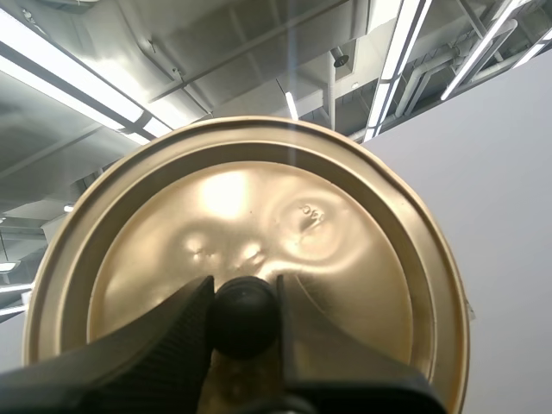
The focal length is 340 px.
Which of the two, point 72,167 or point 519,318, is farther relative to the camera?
point 72,167

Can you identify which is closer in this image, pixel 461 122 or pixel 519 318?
pixel 519 318

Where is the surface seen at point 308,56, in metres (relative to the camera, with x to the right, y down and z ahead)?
(0.172, -0.989, 2.206)

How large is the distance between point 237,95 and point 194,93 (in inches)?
12.15

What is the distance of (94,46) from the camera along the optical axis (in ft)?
5.397

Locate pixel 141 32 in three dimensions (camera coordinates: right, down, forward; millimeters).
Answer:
(-705, -869, 1659)

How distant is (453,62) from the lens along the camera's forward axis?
114.85 inches

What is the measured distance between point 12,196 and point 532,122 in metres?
3.086

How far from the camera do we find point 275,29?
1.913 meters

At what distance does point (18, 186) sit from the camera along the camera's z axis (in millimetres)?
2381

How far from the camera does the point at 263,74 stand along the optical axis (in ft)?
7.271

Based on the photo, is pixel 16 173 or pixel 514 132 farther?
pixel 16 173

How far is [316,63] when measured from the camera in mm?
2363

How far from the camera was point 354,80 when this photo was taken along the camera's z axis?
2.867 metres

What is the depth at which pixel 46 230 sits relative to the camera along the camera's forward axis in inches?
129.50

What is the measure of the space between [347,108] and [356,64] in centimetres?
89.7

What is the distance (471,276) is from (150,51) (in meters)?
1.872

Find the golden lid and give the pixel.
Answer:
[260, 216]
